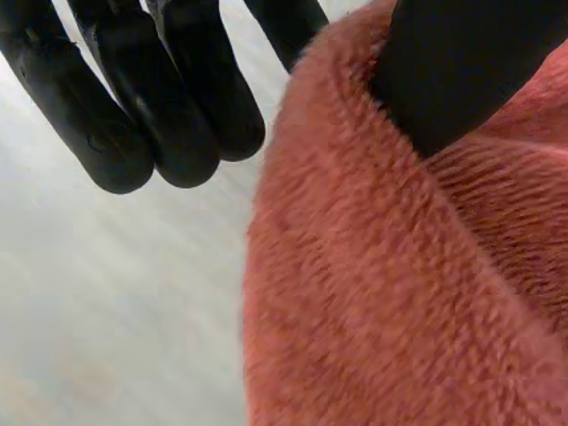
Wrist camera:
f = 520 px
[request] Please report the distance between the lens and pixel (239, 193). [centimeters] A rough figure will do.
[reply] 57 cm
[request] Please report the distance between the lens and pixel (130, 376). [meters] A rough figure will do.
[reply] 0.50 m
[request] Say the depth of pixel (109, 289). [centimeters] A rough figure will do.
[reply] 52 cm
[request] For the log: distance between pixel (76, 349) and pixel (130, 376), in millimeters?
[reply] 59 mm
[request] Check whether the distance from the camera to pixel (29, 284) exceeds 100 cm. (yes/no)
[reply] No
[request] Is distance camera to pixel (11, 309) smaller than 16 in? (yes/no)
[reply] No
